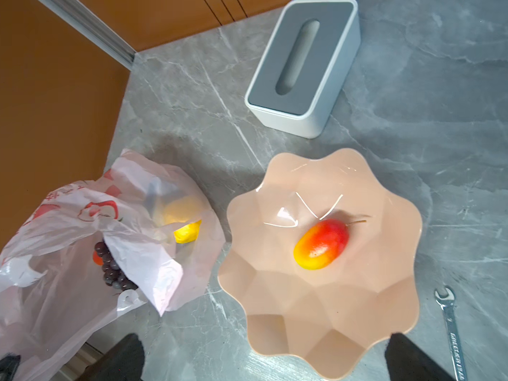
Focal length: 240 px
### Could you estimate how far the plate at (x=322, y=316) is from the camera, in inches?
approx. 12 inches

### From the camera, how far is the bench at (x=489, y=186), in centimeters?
approx. 28 centimeters

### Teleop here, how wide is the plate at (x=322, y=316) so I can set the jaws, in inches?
approx. 9 inches

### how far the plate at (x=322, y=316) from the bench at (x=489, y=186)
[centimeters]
approx. 24 centimeters

